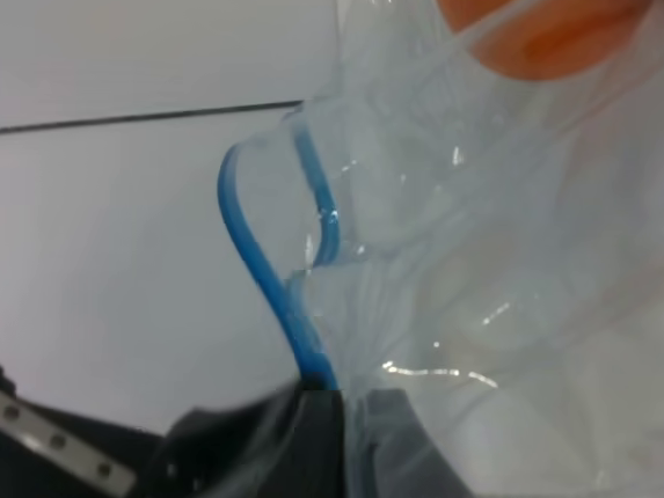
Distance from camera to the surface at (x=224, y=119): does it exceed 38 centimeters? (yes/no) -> Yes.
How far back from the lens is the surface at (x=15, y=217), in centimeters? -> 71.1 centimeters.
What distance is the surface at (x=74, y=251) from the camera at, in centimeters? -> 71.7 centimeters.
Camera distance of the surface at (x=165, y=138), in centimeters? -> 70.0 centimeters.
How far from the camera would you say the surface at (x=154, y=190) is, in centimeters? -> 71.3 centimeters.
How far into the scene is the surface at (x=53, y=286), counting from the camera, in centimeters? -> 71.3 centimeters.
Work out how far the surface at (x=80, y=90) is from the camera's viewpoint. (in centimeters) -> 68.0 centimeters.
